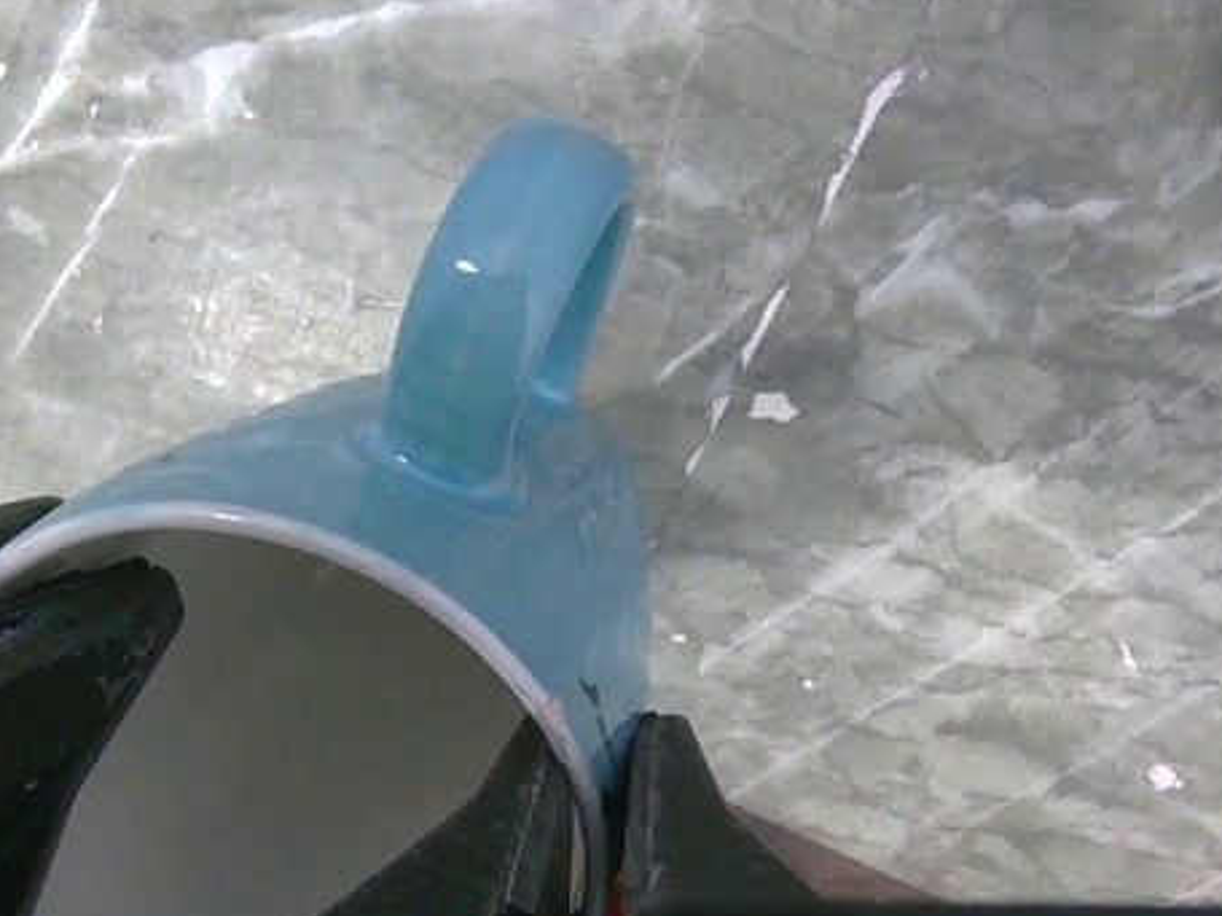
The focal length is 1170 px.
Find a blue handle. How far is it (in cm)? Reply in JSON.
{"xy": [525, 256], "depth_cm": 11.4}
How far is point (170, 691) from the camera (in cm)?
16.3
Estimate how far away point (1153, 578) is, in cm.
22.4
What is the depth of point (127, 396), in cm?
25.0
